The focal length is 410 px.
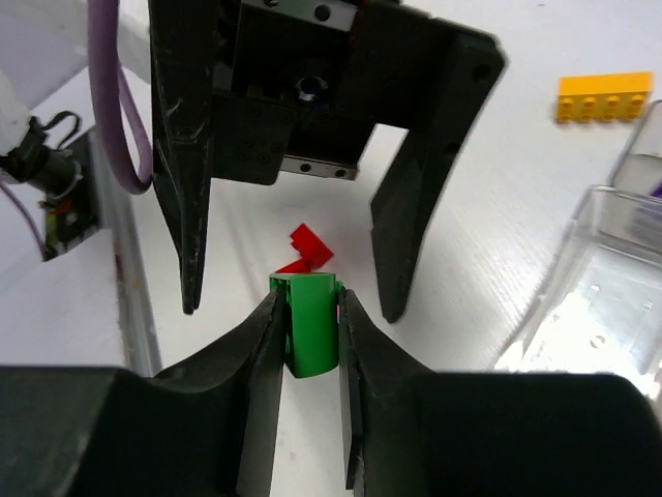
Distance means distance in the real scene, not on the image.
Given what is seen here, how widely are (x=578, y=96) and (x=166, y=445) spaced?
388 mm

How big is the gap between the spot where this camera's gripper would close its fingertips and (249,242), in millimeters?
307

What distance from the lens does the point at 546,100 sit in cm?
37.1

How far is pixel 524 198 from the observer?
0.343 m

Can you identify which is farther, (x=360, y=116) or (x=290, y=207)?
(x=290, y=207)

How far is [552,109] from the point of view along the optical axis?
36.5 cm

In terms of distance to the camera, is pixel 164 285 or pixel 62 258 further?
pixel 62 258

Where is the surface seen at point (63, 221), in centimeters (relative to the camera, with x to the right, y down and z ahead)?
(-39.4, -4.9, 59.0)

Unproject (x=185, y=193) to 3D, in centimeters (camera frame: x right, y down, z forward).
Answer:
(-5.3, -2.2, 14.8)

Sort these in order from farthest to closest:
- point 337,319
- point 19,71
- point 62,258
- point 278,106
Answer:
point 19,71, point 62,258, point 278,106, point 337,319

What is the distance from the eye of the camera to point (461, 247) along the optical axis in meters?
0.348

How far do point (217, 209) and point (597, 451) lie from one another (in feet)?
1.595

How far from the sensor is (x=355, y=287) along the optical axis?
373mm

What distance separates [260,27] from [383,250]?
11.0 centimetres

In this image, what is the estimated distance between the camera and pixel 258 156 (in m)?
0.198

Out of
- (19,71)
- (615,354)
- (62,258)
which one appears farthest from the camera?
(19,71)

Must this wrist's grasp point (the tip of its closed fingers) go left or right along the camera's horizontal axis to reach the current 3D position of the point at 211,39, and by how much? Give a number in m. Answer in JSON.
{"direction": "left", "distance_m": 0.034}

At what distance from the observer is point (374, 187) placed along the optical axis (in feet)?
1.336

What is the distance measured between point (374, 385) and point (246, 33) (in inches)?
6.01

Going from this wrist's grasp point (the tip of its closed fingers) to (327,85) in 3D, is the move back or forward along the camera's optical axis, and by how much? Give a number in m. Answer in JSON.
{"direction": "forward", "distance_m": 0.034}

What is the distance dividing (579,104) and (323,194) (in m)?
0.244

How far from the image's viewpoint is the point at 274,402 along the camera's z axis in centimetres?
11.8

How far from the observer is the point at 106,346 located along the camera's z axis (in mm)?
463

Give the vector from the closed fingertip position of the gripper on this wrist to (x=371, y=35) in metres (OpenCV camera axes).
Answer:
(0.022, -0.102, 0.007)

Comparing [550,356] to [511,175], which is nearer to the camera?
[550,356]

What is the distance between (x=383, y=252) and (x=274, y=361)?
9.9 cm

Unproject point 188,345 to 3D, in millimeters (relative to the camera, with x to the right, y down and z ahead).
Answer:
(-149, 95, 421)
